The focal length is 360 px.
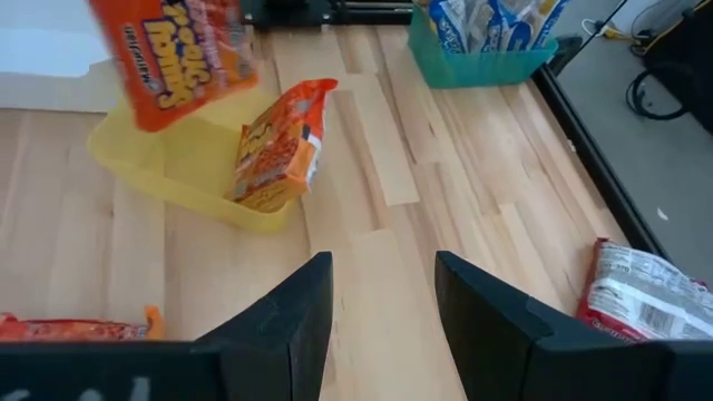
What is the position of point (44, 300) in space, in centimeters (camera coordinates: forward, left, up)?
(30.7, 26.6, -8.4)

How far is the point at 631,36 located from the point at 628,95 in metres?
0.55

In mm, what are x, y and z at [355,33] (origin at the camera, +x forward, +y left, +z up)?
(535, -3, 251)

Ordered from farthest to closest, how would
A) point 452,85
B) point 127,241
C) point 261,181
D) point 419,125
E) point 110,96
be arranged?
point 452,85 > point 419,125 > point 110,96 > point 127,241 > point 261,181

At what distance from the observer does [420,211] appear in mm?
411

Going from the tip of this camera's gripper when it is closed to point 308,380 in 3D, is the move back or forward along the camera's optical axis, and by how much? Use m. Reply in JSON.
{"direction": "back", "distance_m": 0.036}

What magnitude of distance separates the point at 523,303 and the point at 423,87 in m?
0.48

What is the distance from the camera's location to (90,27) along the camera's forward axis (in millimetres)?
440

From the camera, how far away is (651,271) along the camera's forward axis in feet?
1.24

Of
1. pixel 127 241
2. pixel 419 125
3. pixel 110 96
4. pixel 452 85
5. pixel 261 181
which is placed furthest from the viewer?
pixel 452 85

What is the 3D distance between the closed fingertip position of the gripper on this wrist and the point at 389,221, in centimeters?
29.1

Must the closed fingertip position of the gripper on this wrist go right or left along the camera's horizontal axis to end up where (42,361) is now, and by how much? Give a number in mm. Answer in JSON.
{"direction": "left", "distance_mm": 40}

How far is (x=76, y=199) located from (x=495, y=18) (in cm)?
50.3

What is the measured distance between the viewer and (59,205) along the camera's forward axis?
34.6 centimetres

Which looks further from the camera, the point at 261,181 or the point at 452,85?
the point at 452,85

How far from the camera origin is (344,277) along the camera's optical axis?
0.36 meters

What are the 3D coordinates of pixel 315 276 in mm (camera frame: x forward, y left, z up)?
(85, 9, -18)

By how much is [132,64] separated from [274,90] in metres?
0.22

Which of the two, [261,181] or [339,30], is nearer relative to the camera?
[261,181]

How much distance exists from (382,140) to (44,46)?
41.7cm

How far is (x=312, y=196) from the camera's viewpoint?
39.7cm

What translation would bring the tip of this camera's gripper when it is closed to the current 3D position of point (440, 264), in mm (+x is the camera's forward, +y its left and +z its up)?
(-10, -13, 2)

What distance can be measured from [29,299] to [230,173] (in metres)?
0.20

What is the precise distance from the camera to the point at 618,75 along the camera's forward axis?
1.98m

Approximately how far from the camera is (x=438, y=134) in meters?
0.47

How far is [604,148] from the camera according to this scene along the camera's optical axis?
1.69 metres

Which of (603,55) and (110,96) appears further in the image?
(603,55)
